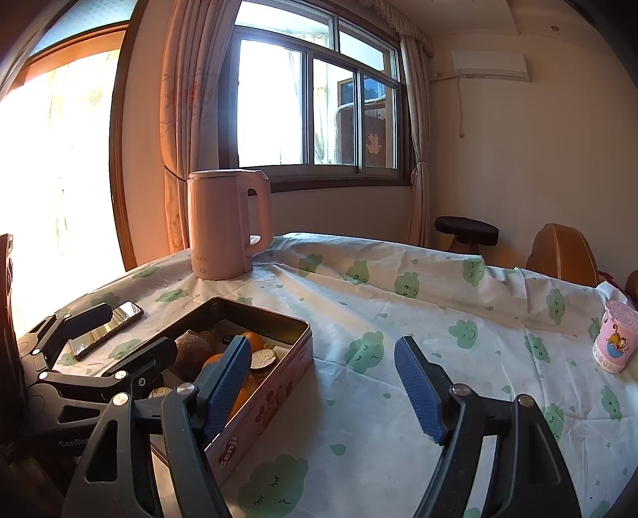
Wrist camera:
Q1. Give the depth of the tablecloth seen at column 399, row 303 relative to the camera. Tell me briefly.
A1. The depth is 36.8cm.

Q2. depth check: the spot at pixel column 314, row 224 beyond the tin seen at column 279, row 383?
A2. yes

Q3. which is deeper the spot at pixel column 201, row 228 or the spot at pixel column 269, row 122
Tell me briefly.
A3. the spot at pixel column 269, row 122

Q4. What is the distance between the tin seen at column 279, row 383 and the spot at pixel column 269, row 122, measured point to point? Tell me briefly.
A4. Estimated: 144.2cm.

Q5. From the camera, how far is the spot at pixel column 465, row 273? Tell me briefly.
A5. Depth: 36.5cm.

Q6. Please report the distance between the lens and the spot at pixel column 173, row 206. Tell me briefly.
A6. That's 87.4cm.

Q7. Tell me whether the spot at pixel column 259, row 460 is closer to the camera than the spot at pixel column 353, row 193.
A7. yes

